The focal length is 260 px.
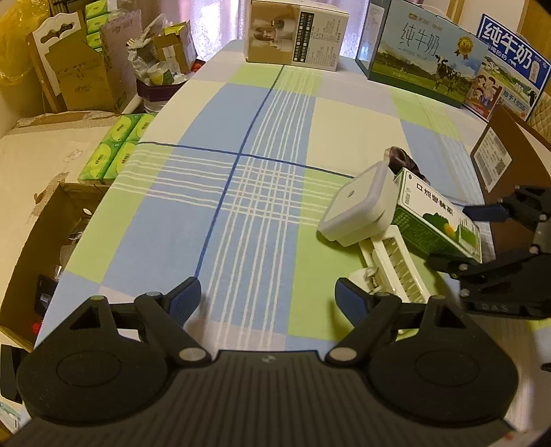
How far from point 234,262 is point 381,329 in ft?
0.46

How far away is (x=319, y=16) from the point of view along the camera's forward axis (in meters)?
0.35

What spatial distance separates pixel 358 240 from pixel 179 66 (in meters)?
0.96

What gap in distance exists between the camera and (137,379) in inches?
1.82

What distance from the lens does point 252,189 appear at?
0.802ft

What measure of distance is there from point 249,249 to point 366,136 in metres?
0.23

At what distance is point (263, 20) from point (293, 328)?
477mm

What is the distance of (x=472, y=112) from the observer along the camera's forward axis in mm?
479

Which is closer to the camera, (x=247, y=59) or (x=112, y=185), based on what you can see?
(x=112, y=185)

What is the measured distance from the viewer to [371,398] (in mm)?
43

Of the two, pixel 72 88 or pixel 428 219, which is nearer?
pixel 428 219

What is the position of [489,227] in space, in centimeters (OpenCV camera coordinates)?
(29.4, 1.2, 24.7)

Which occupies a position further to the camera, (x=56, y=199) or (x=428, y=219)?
(x=56, y=199)

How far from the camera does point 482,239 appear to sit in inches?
9.24

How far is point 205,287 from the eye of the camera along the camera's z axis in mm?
182

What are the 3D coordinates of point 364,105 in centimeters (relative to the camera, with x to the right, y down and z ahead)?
(15.8, -18.7, 37.5)

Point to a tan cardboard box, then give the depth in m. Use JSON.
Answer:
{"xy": [296, 36], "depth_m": 0.390}

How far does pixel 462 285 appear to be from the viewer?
0.514 feet
